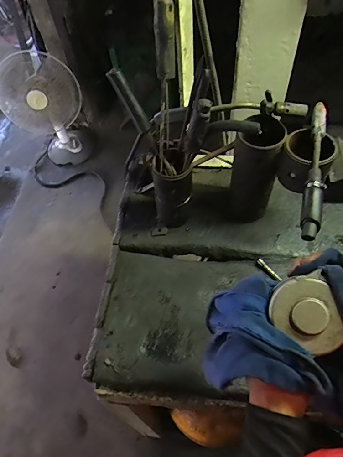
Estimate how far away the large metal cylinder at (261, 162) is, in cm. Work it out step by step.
Edge pixels: (266, 115), (238, 221)
Real size: about 23.6 cm
Size in pixels = sqrt((266 - 238)^2 + (221 - 115)^2) = 110 px
Focal length: about 350 px
Distance = focal length * real size / size in pixels = 350 * 23.6 / 110 = 75.1 cm
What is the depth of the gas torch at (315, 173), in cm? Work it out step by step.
Edge pixels: (323, 102), (309, 241)
Real size: about 22.4 cm
Size in pixels = sqrt((323 - 309)^2 + (241 - 102)^2) = 140 px
Distance = focal length * real size / size in pixels = 350 * 22.4 / 140 = 56.0 cm
